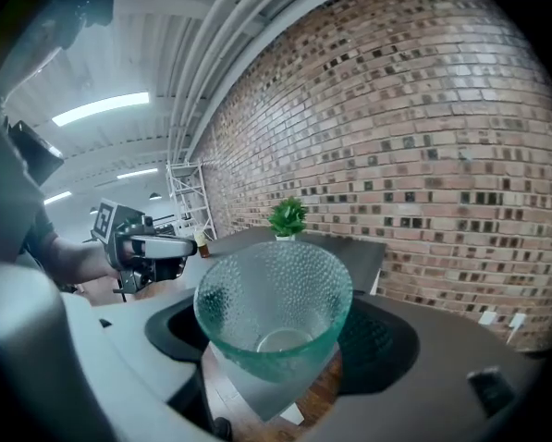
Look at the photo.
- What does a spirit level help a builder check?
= It helps check whether a surface is perfectly horizontal or vertical.
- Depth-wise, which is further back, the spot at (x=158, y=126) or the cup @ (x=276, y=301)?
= spot at (x=158, y=126)
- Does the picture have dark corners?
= Yes, the corners are dark.
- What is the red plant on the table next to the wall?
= The plant is green, not red.
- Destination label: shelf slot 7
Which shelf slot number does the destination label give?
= The label gives shelf slot 7.
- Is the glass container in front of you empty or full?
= It looks empty.
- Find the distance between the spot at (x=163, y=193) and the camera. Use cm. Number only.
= 381.2
